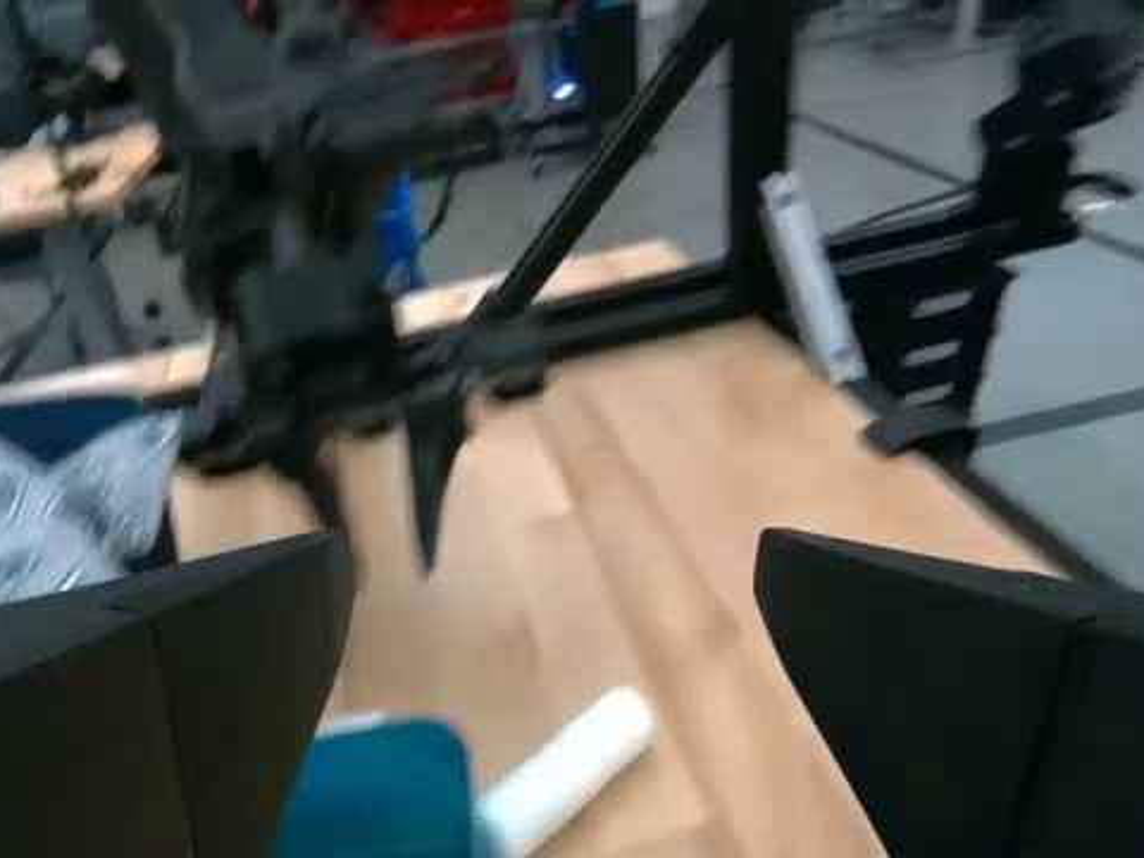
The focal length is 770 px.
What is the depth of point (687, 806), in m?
0.294
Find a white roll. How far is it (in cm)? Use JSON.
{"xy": [525, 809], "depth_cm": 27.9}
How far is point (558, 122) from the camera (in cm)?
360.4
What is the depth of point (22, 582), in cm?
20.3
